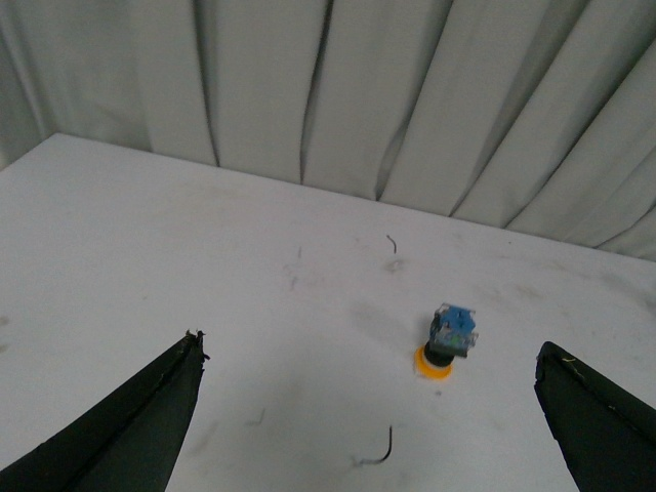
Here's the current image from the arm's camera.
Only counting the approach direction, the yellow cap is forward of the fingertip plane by 21.1 cm.
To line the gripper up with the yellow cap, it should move 8.6 cm to the right and 22.9 cm down.
